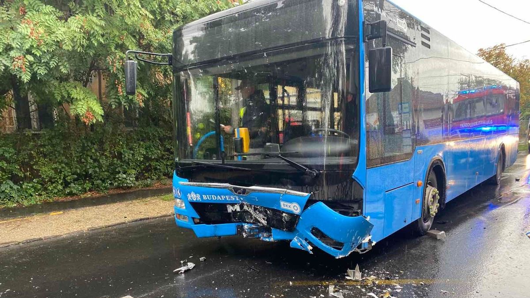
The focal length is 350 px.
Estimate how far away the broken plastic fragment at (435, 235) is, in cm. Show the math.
Edge pixels: (427, 233), (446, 236)
Real size ≈ 30.7 cm
Size in the image = √((446 − 427)² + (236 − 233)²) = 19 px
Depth = focal length × real size / size in the image = 350 × 30.7 / 19 = 565.5 cm
